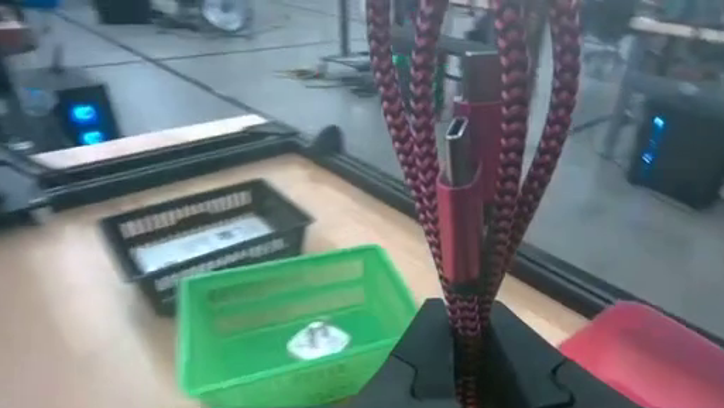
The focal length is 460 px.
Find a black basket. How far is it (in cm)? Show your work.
Pixel: (151, 225)
Opposite edges: (123, 273), (284, 196)
Span in the image = √((284 − 123)² + (273 − 196)²) = 178 px
Actual span ≈ 15.6 cm
Distance from the camera = focal length × actual span / span in the image = 460 × 15.6 / 178 = 40.3 cm
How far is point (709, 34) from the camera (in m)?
2.55
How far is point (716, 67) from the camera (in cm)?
260.6
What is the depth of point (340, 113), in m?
3.43
